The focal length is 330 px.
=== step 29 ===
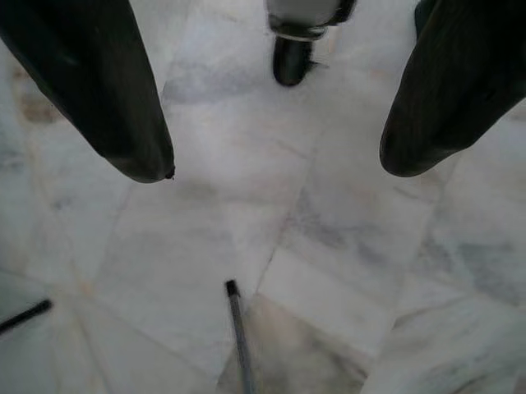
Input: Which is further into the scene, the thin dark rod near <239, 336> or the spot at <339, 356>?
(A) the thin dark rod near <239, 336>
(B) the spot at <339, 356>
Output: B
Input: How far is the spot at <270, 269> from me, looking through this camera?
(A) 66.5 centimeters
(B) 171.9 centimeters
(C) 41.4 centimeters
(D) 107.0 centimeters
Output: A
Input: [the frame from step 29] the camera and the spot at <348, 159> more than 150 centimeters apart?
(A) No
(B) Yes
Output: A
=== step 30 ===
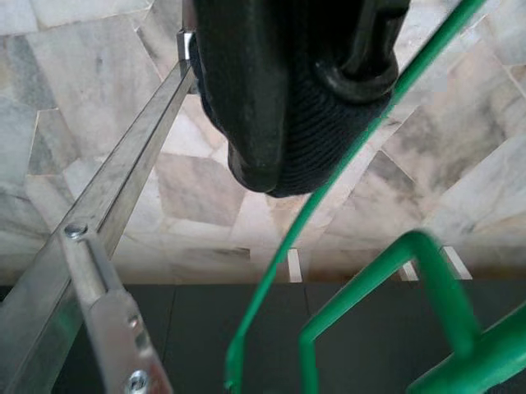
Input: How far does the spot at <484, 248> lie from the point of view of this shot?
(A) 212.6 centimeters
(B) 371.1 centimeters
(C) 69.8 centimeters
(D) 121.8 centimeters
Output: D
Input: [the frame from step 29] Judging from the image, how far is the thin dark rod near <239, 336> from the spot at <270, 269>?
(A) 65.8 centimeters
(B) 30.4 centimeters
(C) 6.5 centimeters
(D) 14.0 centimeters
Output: D
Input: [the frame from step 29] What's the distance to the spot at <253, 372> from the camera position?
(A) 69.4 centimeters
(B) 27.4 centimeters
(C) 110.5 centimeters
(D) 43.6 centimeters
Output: A
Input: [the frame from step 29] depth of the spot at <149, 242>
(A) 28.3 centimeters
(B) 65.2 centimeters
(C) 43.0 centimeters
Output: B
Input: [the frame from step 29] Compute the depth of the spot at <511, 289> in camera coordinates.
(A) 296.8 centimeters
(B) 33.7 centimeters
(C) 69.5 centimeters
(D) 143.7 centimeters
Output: C
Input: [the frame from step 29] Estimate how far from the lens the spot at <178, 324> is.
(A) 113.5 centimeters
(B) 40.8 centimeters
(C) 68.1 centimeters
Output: C
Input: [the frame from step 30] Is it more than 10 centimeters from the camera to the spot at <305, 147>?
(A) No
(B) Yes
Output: A
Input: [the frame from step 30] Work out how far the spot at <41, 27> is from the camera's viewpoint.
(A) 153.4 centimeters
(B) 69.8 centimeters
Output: B
